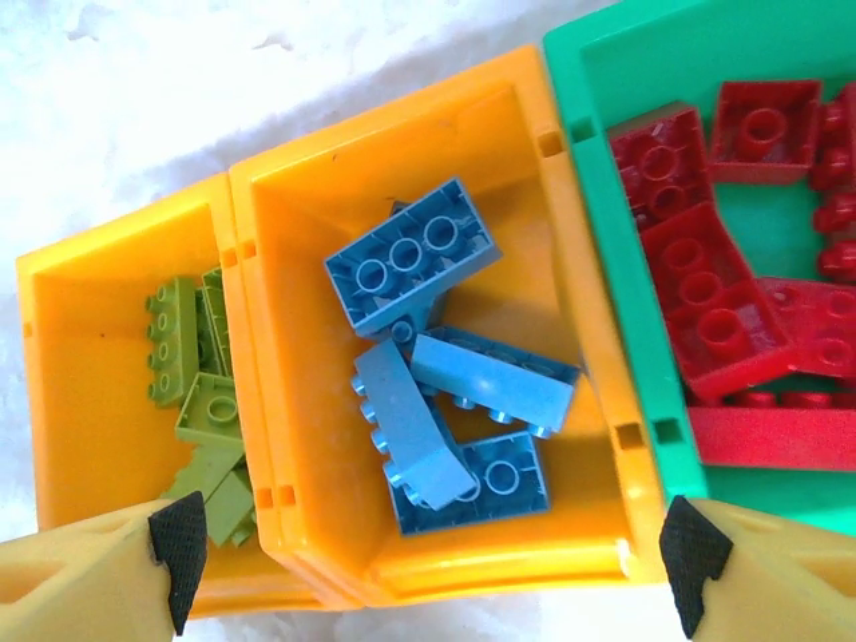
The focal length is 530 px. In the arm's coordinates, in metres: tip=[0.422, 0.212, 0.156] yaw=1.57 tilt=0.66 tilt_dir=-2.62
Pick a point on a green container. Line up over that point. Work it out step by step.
Green container: pixel (634, 56)
Where the gripper would land: (541, 449)
Gap right in the picture ≈ 0.040 m
Gap up in the picture ≈ 0.126 m
Picture right, in the arm's axes = (cos(yaw), sin(yaw)) = (cos(1.57), sin(1.57)) = (0.001, 1.000)
Picture up, in the arm's axes = (-sin(yaw), cos(yaw)) = (-1.000, 0.001)
Move = gap right × picture right + gap up × picture up = 0.040 × (0.001, 1.000) + 0.126 × (-1.000, 0.001) = (-0.126, 0.040) m
Target = tip + move = (0.422, 0.212) + (-0.126, 0.040) = (0.296, 0.252) m
Length of the move = √((-0.126)² + 0.040²) = 0.132 m
Lined up already (within 0.02 m)? 0.132 ≥ 0.02, so no
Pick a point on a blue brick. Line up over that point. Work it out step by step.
Blue brick: pixel (425, 468)
Where the gripper would land: (541, 449)
Gap right in the picture ≈ -0.034 m
Gap up in the picture ≈ -0.004 m
Picture right, in the arm's axes = (cos(yaw), sin(yaw)) = (cos(1.57), sin(1.57)) = (0.001, 1.000)
Picture up, in the arm's axes = (-sin(yaw), cos(yaw)) = (-1.000, 0.001)
Move = gap right × picture right + gap up × picture up = -0.034 × (0.001, 1.000) + (-0.004) × (-1.000, 0.001) = (0.004, -0.034) m
Target = tip + move = (0.422, 0.212) + (0.004, -0.034) = (0.426, 0.178) m
Length of the move = √(0.004² + (-0.034)²) = 0.034 m
Lined up already (within 0.02 m)? 0.034 ≥ 0.02, so no
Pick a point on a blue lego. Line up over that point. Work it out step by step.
Blue lego: pixel (425, 248)
Where the gripper would land: (541, 449)
Gap right in the picture ≈ -0.038 m
Gap up in the picture ≈ 0.077 m
Picture right, in the arm's axes = (cos(yaw), sin(yaw)) = (cos(1.57), sin(1.57)) = (0.001, 1.000)
Picture up, in the arm's axes = (-sin(yaw), cos(yaw)) = (-1.000, 0.001)
Move = gap right × picture right + gap up × picture up = -0.038 × (0.001, 1.000) + 0.077 × (-1.000, 0.001) = (-0.077, -0.038) m
Target = tip + move = (0.422, 0.212) + (-0.077, -0.038) = (0.345, 0.174) m
Length of the move = √((-0.077)² + (-0.038)²) = 0.086 m
Lined up already (within 0.02 m)? 0.086 ≥ 0.02, so no
